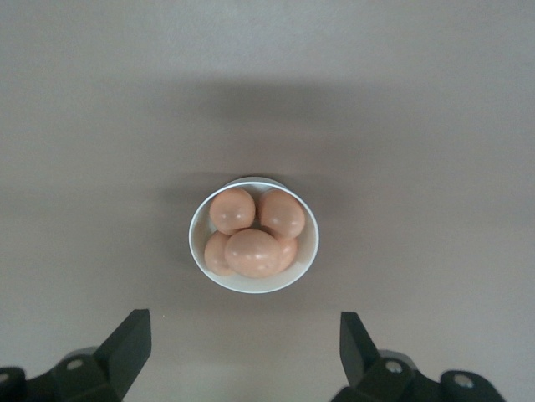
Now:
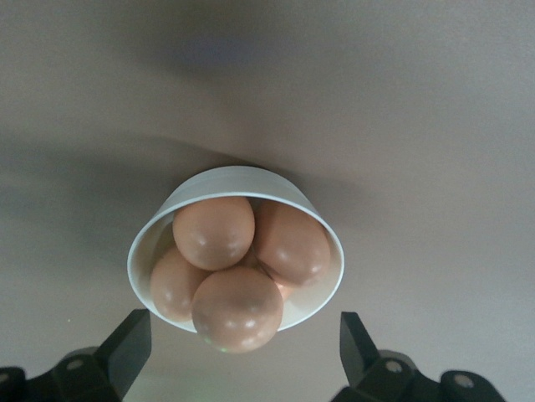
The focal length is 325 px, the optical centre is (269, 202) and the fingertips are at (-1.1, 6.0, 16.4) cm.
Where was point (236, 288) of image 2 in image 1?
[247, 238]
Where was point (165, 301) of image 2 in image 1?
[214, 264]
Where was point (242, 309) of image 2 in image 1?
[253, 248]
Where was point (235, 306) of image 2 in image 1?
[248, 247]
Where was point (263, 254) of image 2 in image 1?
[263, 221]
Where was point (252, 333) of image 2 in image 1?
[263, 262]
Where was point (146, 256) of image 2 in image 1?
[201, 242]
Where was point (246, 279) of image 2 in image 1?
[253, 234]
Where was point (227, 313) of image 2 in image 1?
[245, 252]
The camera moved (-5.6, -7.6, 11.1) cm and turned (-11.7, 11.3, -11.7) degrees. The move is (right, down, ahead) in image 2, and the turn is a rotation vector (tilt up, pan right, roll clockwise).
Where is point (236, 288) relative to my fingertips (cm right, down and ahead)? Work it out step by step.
Same point in image 1: (247, 238)
Lens distortion: small
Without the rotation = (247, 238) rotated by (11.7, -11.3, 11.7) degrees = (181, 160)
Disparity in y = 160 - 288 = -128 px
Pixels from centre = 160 - 202 = -42 px
Depth = (focal length * move down - pixels from centre * move ahead) / disparity = (325 * (-7.6) - (-42) * 11.1) / (-128) = (-2470 - (-466.2)) / (-128) = -2003.8 / (-128) = 15.7 cm
Right of the camera = (x - centre x) * depth / focal length = (236 - 269) * 15.7 / 325 = -1.6 cm
Down from the camera = (y - centre y) * depth / focal length = (288 - 202) * 15.7 / 325 = 4.2 cm
From the fingertips = (right, down, depth) - fingertips = (-1.6, 4.2, 15.7) - (-1.1, 6.0, 16.4) = (-0.5, -1.8, -0.7) cm
Would closing now pinch that exact spot? no
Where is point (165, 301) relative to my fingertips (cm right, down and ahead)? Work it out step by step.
Same point in image 1: (214, 264)
Lens distortion: small
Without the rotation = (214, 264) rotated by (11.7, -11.3, 11.7) degrees = (141, 179)
Disparity in y = 179 - 301 = -122 px
Pixels from centre = 179 - 202 = -23 px
Depth = (focal length * move down - pixels from centre * move ahead) / disparity = (325 * (-7.6) - (-23) * 11.1) / (-122) = (-2470 - (-255.3)) / (-122) = -2214.7 / (-122) = 18.2 cm
Right of the camera = (x - centre x) * depth / focal length = (165 - 269) * 18.2 / 325 = -5.8 cm
Down from the camera = (y - centre y) * depth / focal length = (301 - 202) * 18.2 / 325 = 5.5 cm
From the fingertips = (right, down, depth) - fingertips = (-5.8, 5.5, 18.2) - (-1.1, 6.0, 16.4) = (-4.7, -0.5, 1.8) cm
Would closing now pinch that exact spot? no
